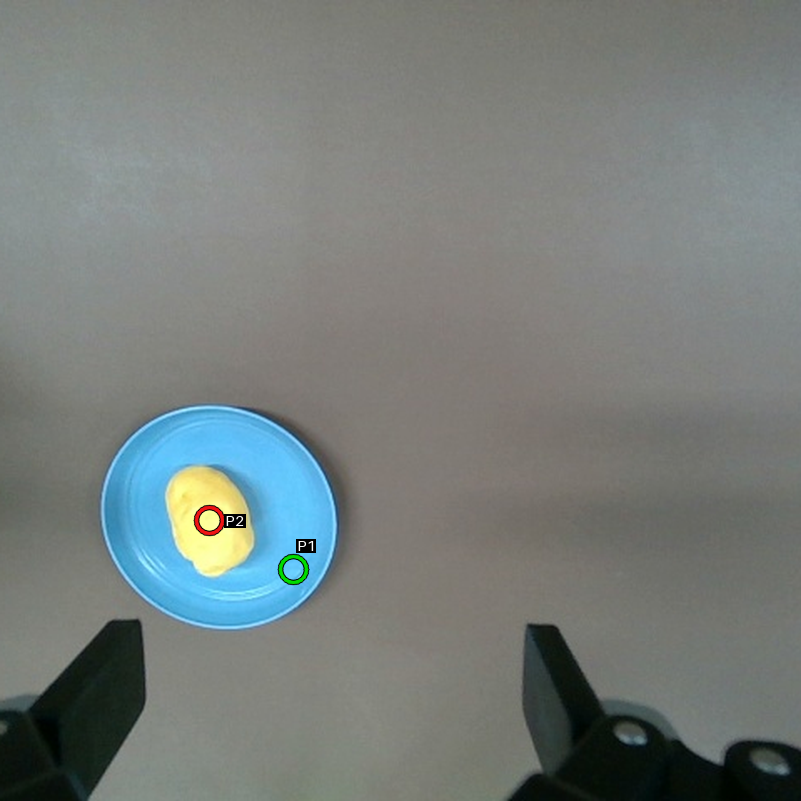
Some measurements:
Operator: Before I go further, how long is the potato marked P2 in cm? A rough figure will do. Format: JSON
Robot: {"estimate_cm": 9}
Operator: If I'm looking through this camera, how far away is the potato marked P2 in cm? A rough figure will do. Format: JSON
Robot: {"estimate_cm": 51}
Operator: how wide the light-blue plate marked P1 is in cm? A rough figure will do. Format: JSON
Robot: {"estimate_cm": 20}
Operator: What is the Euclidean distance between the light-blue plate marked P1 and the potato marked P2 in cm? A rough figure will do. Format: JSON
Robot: {"estimate_cm": 9}
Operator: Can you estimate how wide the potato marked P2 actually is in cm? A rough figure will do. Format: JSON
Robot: {"estimate_cm": 6}
